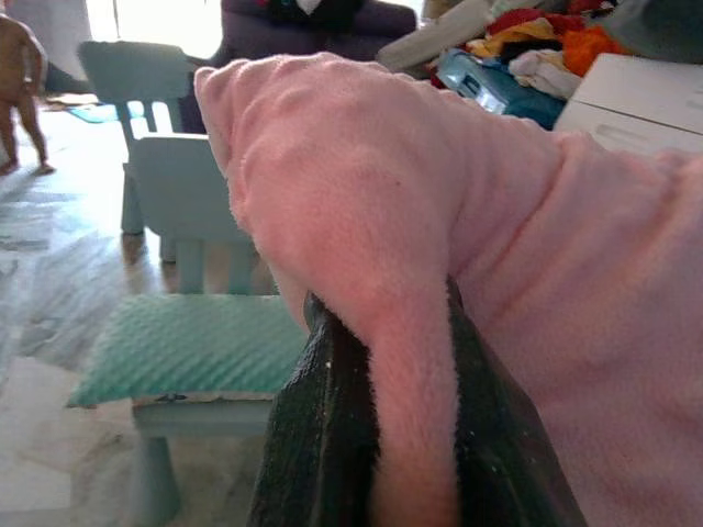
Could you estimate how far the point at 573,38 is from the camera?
45.96 inches

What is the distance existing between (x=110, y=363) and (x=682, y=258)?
0.731 metres

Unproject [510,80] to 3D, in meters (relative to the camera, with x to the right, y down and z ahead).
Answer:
(0.405, -0.482, 1.185)

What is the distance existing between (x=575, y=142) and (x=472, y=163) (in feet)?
0.140

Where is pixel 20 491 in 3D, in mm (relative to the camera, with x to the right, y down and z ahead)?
(-651, 442, 866)

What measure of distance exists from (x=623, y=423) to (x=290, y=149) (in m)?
0.086

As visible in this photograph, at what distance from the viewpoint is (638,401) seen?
0.091 metres

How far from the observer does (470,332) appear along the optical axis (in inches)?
2.49

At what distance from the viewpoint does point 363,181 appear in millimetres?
70

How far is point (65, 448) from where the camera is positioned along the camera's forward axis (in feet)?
3.085

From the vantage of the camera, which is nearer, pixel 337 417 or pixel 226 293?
pixel 337 417

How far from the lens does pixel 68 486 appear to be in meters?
0.881

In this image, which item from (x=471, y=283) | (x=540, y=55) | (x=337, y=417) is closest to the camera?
(x=337, y=417)

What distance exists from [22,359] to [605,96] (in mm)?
1475

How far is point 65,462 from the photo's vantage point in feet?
3.011

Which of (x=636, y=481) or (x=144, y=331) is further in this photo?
(x=144, y=331)

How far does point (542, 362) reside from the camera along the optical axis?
0.097 meters

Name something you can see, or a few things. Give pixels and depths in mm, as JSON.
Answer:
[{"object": "mint cushion", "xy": [181, 351], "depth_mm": 695}]
